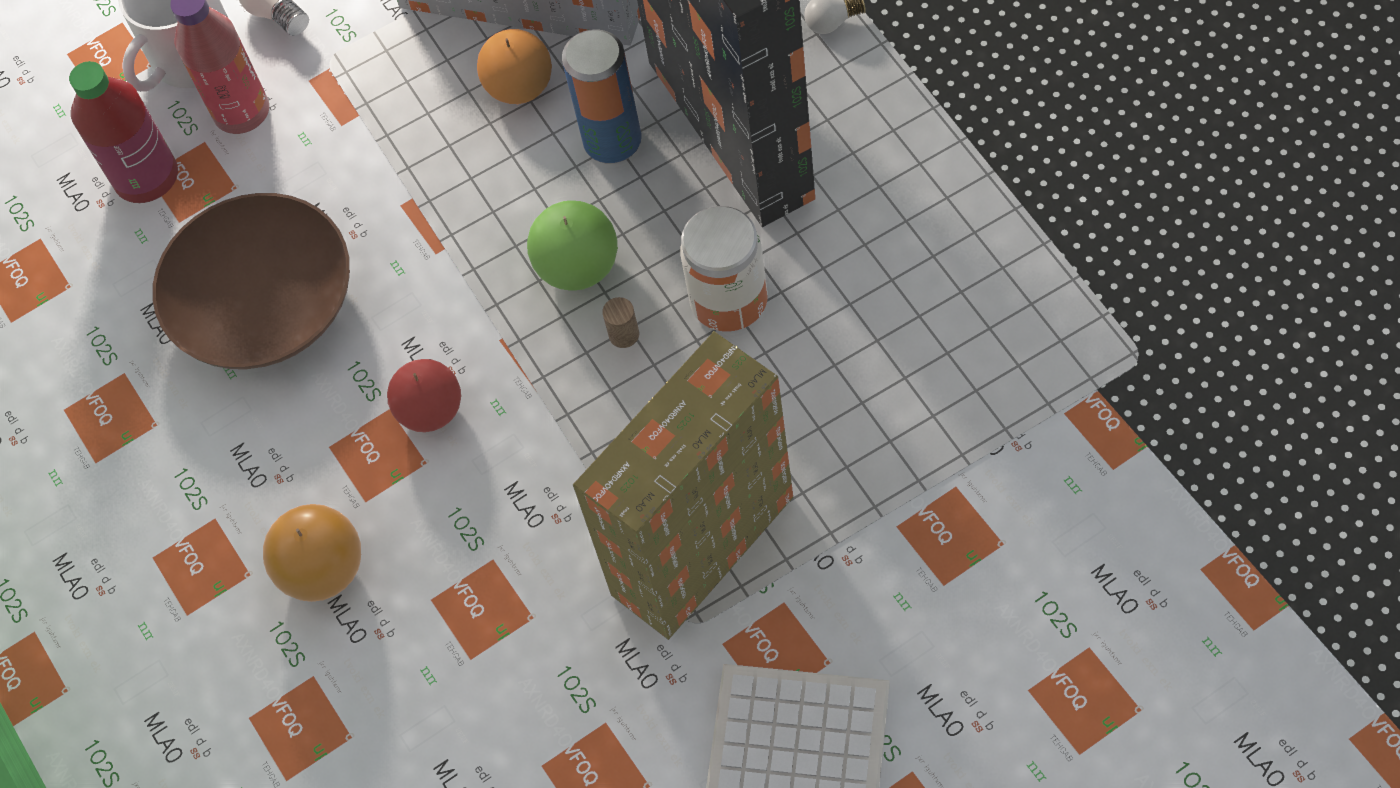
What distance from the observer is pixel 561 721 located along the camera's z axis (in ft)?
5.469

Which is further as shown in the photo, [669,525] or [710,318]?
[710,318]

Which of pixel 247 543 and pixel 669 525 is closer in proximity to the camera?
pixel 669 525

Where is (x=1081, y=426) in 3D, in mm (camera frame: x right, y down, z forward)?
(312, 27, 1741)

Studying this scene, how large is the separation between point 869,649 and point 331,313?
547 millimetres

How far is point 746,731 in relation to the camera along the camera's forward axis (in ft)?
5.356

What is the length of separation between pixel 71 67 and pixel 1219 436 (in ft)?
4.931

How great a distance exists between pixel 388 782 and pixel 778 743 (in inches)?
12.05

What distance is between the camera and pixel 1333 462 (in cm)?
270.9

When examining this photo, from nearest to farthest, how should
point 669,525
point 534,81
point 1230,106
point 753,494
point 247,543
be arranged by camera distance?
point 669,525 → point 753,494 → point 247,543 → point 534,81 → point 1230,106

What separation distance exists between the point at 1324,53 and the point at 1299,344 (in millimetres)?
468

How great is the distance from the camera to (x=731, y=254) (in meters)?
1.721

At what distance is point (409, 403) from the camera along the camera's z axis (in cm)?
174.9

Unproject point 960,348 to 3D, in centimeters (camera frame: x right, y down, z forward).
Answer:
(21.8, -3.8, 178.2)

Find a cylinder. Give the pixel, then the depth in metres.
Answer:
(620, 322), 1.775 metres

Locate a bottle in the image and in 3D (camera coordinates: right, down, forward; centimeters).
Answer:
(219, 67), at (-42.0, -28.6, 186.3)

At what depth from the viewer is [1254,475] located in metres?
2.710

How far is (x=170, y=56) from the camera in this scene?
6.350 ft

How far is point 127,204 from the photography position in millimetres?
1926
